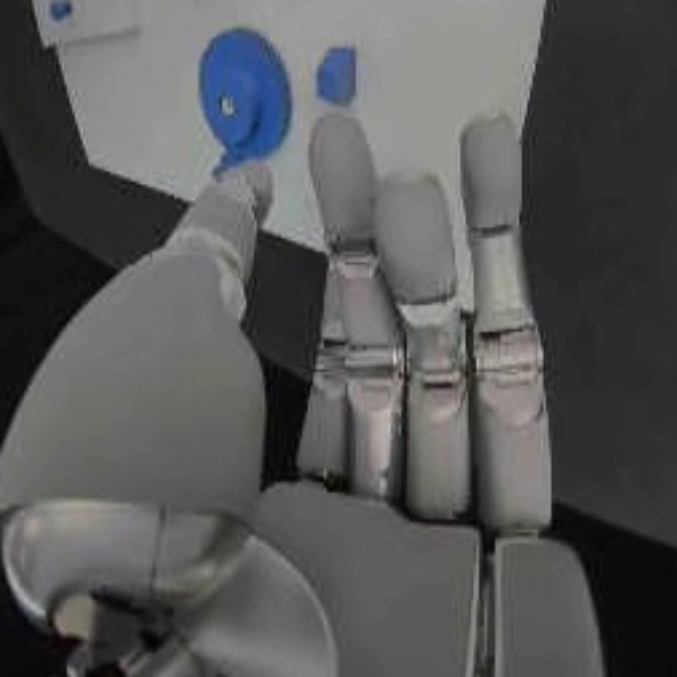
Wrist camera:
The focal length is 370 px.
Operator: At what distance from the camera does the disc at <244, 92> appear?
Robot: Roughly 15.8 centimeters.
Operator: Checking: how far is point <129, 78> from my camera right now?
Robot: Somewhere near 20.3 centimeters.
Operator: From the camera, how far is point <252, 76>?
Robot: Roughly 15.5 centimeters.
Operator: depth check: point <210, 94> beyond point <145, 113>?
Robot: nope
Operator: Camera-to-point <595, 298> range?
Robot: It's about 17.8 centimeters away.
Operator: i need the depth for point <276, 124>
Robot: 16.9 centimeters.
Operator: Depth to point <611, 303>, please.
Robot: Its depth is about 17.4 centimeters.
